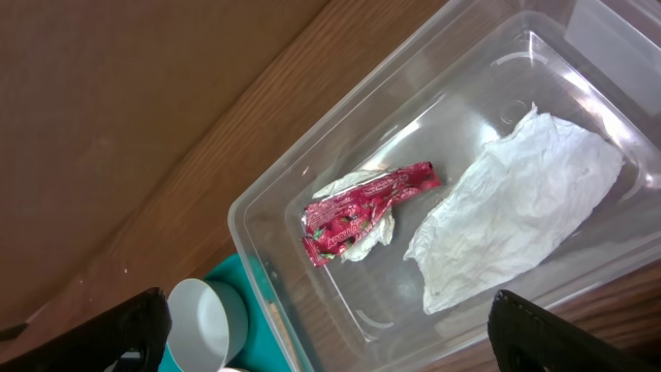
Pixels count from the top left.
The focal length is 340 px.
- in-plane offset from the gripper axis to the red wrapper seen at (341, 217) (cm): 1.2 right, then 8.7 down
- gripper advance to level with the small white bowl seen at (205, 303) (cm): 27.8
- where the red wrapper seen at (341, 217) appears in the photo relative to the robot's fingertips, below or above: above
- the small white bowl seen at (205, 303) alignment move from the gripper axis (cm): 17.1 left, then 26.8 down
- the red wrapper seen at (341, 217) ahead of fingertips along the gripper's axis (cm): 20.2
